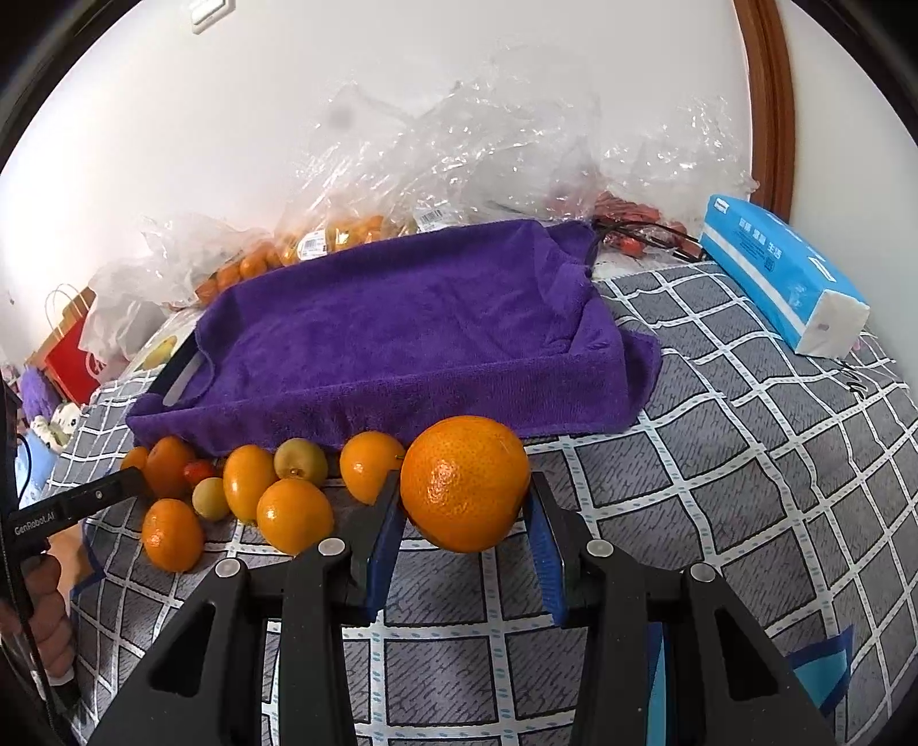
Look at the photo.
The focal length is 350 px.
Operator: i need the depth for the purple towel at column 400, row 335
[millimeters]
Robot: The camera is 236 mm from the purple towel at column 400, row 335.
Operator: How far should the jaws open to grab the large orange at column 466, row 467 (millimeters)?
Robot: I'd say 36 mm.
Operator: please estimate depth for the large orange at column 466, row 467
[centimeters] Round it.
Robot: 9 cm or so.
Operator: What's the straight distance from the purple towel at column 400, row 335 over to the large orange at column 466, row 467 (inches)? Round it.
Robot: 6 in
